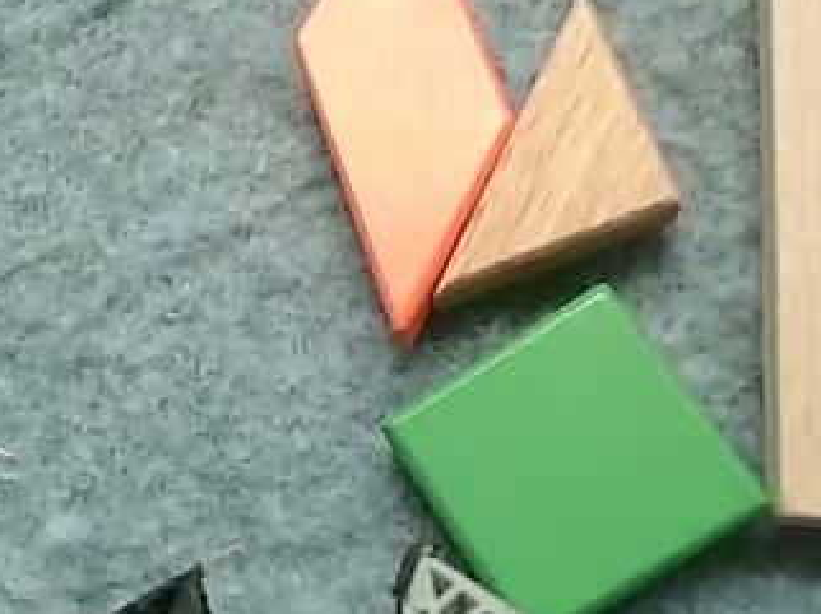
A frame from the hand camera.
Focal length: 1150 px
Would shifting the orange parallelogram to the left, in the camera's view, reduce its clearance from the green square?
No
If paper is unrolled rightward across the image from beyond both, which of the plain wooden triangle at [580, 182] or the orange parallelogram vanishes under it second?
The plain wooden triangle
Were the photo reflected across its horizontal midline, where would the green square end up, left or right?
Right
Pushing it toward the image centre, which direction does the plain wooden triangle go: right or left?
Left
